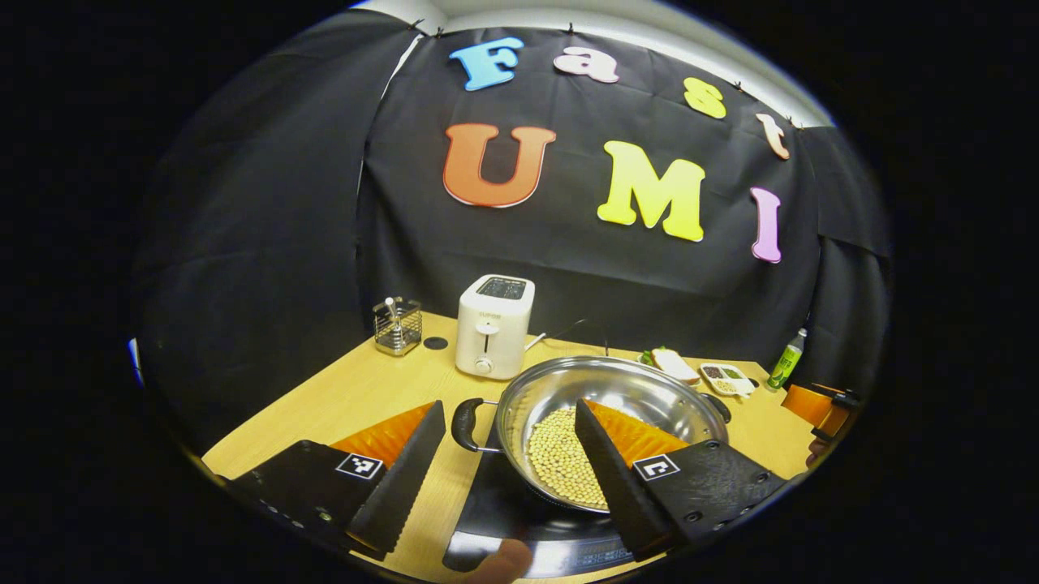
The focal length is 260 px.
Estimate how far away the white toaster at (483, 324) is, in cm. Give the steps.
Real size ~ 12.0 cm
Endpoints: (457, 320), (526, 331)
Apparent size = sqrt((526 - 457)**2 + (331 - 320)**2) = 70 px
Depth = focal length * real size / apparent size = 260 * 12.0 / 70 = 44.6 cm
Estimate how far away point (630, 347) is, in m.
0.78
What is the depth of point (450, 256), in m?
0.80
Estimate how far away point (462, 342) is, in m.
0.45
